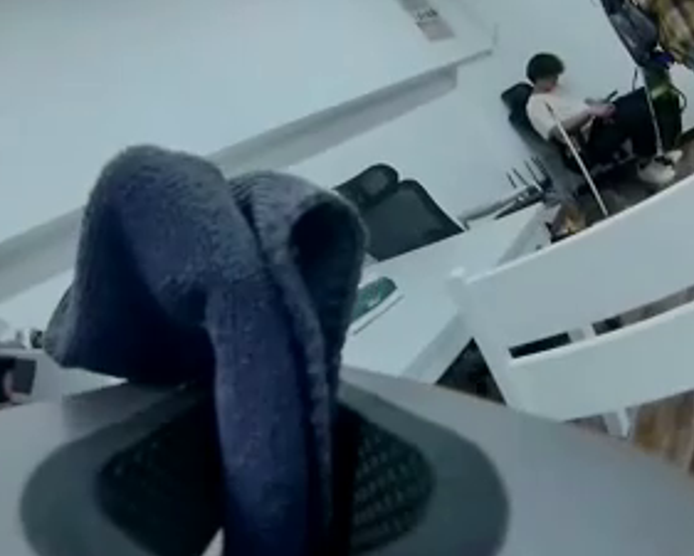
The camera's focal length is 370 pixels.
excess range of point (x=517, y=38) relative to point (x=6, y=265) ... 159 centimetres
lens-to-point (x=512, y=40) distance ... 262 centimetres
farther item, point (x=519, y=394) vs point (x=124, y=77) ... point (x=124, y=77)
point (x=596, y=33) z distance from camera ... 219 centimetres
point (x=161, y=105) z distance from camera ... 126 centimetres
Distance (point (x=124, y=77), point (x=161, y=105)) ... 20 centimetres
